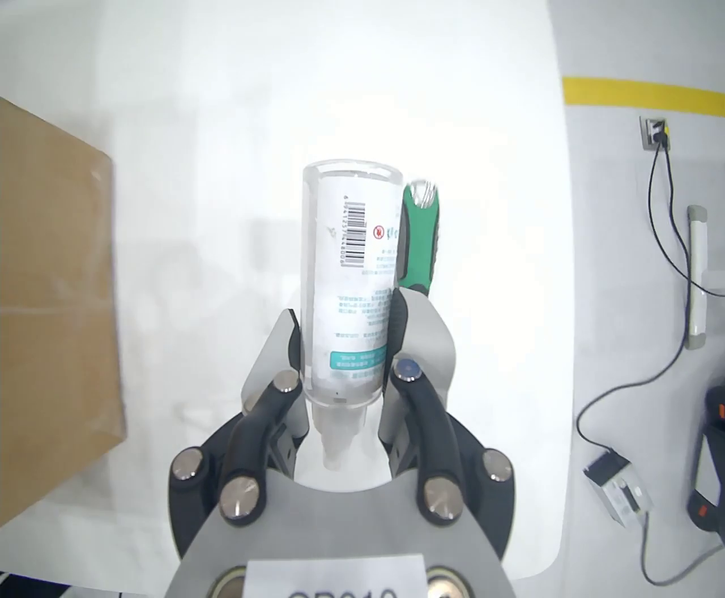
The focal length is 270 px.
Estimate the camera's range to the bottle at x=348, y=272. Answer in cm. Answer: Approx. 9.0 cm
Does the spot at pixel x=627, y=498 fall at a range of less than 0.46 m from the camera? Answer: No
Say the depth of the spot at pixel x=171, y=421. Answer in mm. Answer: Approx. 226 mm
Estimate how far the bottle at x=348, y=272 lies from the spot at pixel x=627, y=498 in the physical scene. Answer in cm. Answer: Approx. 125.3 cm
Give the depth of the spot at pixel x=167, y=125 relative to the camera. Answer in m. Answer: Approx. 0.204 m
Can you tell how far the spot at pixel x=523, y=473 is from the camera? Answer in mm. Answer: Approx. 228 mm
